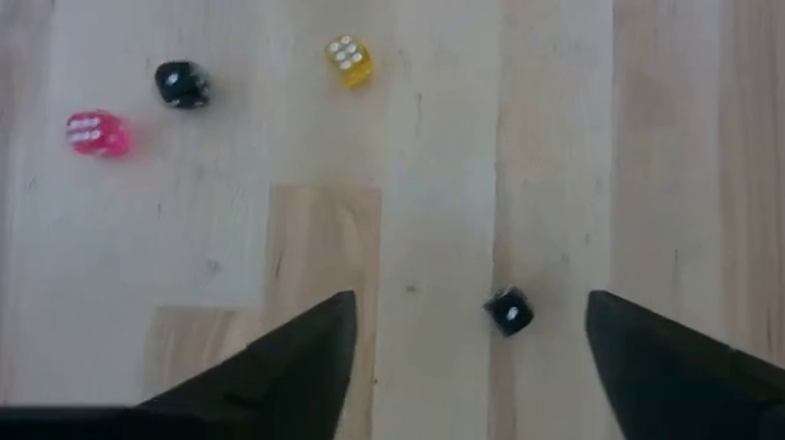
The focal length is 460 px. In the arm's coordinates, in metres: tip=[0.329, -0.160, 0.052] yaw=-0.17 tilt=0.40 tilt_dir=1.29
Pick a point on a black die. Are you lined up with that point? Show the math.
Black die: pixel (509, 310)
Where the gripper would land: (452, 285)
Offset right in the image ≈ 0.020 m
Offset up in the image ≈ -0.009 m
Image right, in the arm's axes = (cos(yaw), sin(yaw)) = (cos(-0.17), sin(-0.17)) = (0.986, -0.169)
Image up, in the arm's axes = (-sin(yaw), cos(yaw)) = (0.169, 0.986)
Move = offset right × image right + offset up × image up = 0.020 × (0.986, -0.169) + (-0.009) × (0.169, 0.986) = (0.018, -0.012) m
New position = tip + move = (0.329, -0.160) + (0.018, -0.012) = (0.347, -0.172) m
Distance to move = √(0.018² + (-0.012)²) = 0.022 m
Lined up (within 0.02 m)? 0.022 ≥ 0.02, so no
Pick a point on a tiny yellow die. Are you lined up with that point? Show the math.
Tiny yellow die: pixel (348, 53)
Where the gripper would land: (452, 285)
Offset right in the image ≈ -0.039 m
Offset up in the image ≈ 0.087 m
Image right, in the arm's axes = (cos(yaw), sin(yaw)) = (cos(-0.17), sin(-0.17)) = (0.986, -0.169)
Image up, in the arm's axes = (-sin(yaw), cos(yaw)) = (0.169, 0.986)
Move = offset right × image right + offset up × image up = -0.039 × (0.986, -0.169) + 0.087 × (0.169, 0.986) = (-0.024, 0.092) m
New position = tip + move = (0.329, -0.160) + (-0.024, 0.092) = (0.305, -0.068) m
Distance to move = √((-0.024)² + 0.092²) = 0.095 m
Lined up (within 0.02 m)? 0.095 ≥ 0.02, so no
